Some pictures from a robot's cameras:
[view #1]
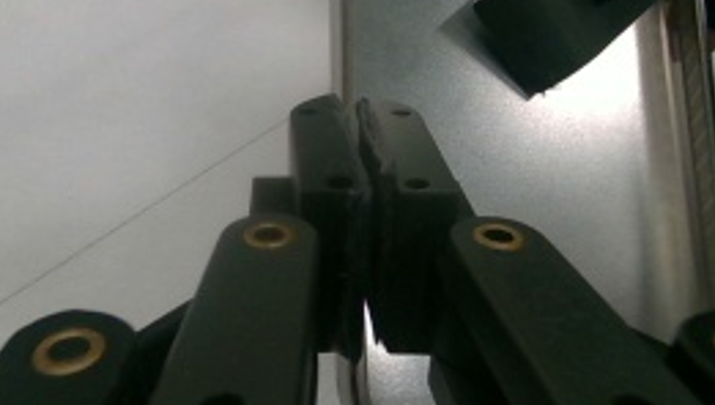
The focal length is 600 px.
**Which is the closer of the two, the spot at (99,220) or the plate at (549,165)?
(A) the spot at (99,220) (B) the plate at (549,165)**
(B) the plate at (549,165)

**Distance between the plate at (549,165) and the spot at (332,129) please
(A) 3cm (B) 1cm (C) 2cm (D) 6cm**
(D) 6cm

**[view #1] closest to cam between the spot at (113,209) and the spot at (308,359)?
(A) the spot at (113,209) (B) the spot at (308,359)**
(B) the spot at (308,359)

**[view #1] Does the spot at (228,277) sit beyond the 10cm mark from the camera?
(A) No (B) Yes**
(A) No

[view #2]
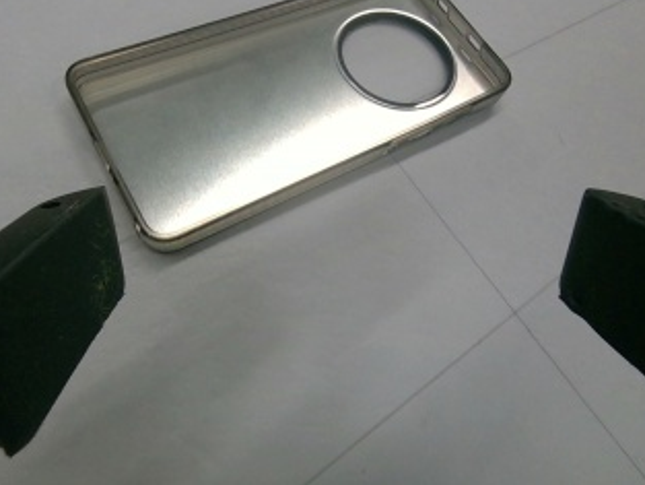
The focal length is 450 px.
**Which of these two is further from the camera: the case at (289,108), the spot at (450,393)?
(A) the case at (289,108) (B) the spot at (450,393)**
(A) the case at (289,108)

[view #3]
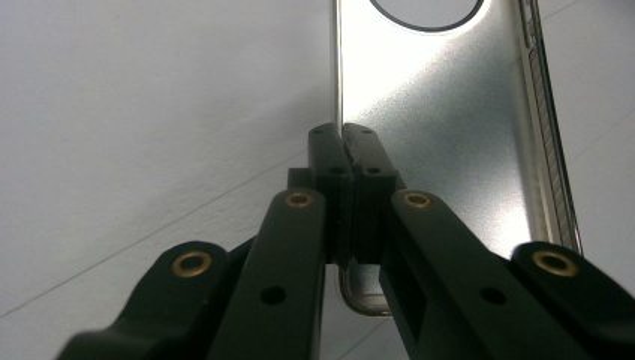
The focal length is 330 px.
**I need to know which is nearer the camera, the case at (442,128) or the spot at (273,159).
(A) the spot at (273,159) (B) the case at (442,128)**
(B) the case at (442,128)

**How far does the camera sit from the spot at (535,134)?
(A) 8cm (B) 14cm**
(B) 14cm

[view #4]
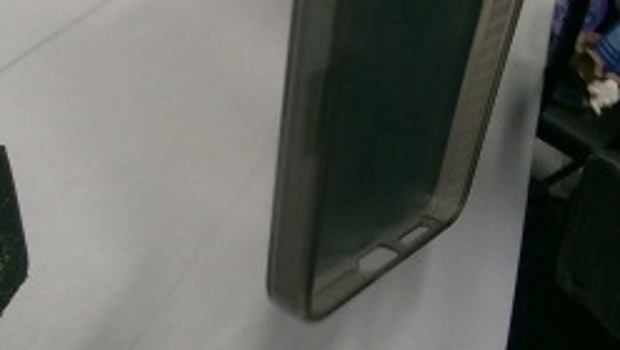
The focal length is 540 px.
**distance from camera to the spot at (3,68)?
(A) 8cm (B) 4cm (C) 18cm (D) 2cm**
(C) 18cm

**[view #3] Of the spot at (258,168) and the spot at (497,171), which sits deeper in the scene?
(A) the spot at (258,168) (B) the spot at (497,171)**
(A) the spot at (258,168)

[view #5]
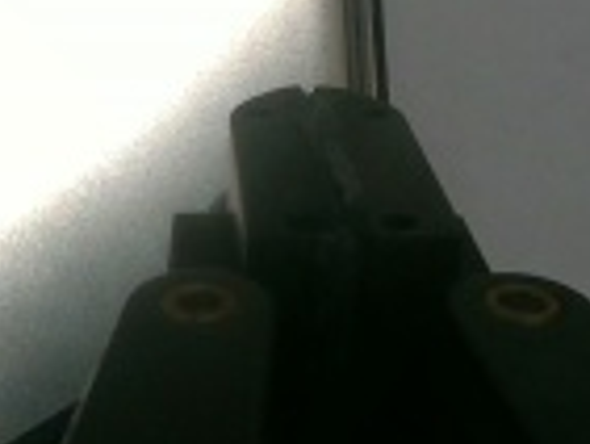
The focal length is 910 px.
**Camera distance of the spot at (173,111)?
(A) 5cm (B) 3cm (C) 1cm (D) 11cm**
(D) 11cm

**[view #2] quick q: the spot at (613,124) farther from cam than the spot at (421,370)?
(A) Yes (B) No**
(A) Yes

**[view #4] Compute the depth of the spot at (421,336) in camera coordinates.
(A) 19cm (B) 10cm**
(A) 19cm

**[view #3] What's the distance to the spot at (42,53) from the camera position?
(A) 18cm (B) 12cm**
(A) 18cm

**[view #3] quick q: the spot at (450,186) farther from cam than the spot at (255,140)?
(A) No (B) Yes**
(A) No

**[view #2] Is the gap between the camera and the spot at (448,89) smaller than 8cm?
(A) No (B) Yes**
(A) No

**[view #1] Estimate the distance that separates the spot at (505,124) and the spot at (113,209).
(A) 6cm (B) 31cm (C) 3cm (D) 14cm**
(D) 14cm

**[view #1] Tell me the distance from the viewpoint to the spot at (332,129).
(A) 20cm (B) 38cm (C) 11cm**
(C) 11cm

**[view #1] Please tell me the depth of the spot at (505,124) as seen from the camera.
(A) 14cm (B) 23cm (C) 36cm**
(A) 14cm

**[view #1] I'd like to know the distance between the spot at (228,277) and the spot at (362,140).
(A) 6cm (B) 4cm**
(B) 4cm

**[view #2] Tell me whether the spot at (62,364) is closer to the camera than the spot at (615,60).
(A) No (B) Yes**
(B) Yes

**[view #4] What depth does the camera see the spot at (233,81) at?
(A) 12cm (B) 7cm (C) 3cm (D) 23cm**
(D) 23cm

